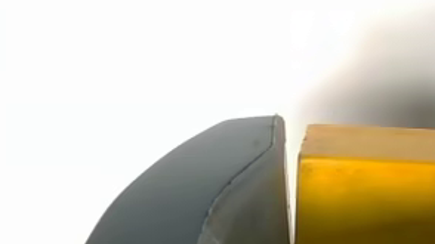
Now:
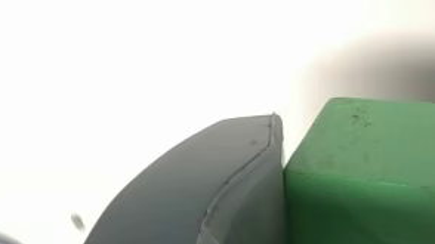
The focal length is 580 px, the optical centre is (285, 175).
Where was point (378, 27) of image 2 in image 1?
[50, 200]
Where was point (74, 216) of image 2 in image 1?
out of view
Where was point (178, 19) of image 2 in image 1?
out of view
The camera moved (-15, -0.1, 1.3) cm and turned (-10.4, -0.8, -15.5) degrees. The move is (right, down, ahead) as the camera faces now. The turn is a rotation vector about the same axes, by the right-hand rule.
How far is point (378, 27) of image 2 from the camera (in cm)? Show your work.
Match in image 1: (50, 200)
Lens distortion: small
Without the rotation = (50, 200) rotated by (10.4, 0.8, 15.5) degrees = (71, 32)
Parallax in x = 71 - 378 = -307 px
Pixels from centre = 71 - 285 = -214 px
Depth = (focal length × move right - pixels from centre × move ahead) / parallax = (580 × (-15) - (-214) × 1.3) / (-307) = (-8700 - (-278.2)) / (-307) = -8421.8 / (-307) = 27.4 cm
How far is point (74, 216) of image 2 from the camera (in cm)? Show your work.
Match in image 1: out of view, so can't triangulate
Depth ≈ 36.3 cm
